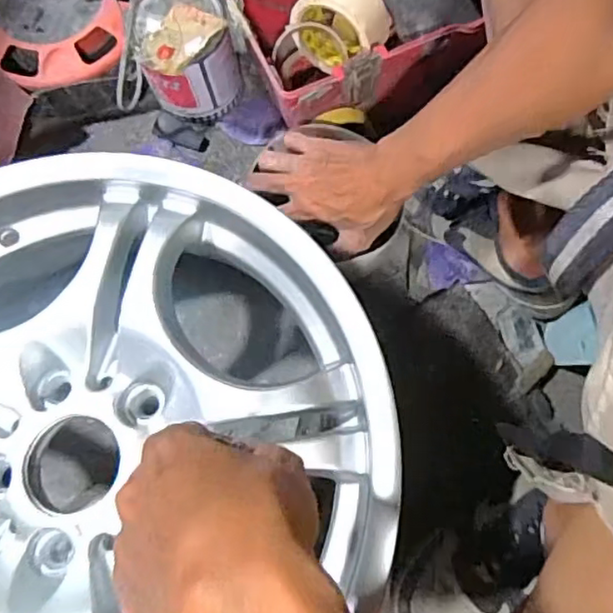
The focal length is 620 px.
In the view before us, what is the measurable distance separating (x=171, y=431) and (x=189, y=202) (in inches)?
10.87

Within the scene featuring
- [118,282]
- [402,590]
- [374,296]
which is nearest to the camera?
[118,282]

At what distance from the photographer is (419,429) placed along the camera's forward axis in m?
0.616

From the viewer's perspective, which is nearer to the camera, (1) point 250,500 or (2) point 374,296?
(1) point 250,500

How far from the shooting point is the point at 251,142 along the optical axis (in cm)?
71.7

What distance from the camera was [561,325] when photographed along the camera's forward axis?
63.4 cm

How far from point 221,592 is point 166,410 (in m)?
0.286

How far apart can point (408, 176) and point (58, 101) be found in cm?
42.4

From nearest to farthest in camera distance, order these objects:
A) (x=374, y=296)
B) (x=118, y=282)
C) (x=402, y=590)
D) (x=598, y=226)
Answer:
(x=598, y=226) < (x=118, y=282) < (x=402, y=590) < (x=374, y=296)

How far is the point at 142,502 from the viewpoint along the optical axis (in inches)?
10.07

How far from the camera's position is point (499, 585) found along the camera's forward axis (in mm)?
569

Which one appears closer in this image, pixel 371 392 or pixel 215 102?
pixel 371 392

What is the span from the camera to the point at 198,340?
2.204 ft

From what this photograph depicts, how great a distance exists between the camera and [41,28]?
2.152 feet

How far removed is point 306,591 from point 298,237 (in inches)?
12.17

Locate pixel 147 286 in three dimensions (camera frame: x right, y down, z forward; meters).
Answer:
(-0.124, -0.019, 0.505)

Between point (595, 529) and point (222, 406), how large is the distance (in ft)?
0.829

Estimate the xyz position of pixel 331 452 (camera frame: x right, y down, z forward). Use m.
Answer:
(0.020, 0.100, 0.454)

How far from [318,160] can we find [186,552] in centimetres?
39.3

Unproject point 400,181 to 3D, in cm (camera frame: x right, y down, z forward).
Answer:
(7.9, -10.5, 49.8)

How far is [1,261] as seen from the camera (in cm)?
54.3

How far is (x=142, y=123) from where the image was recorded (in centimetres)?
71.4

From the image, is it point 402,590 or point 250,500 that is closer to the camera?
point 250,500
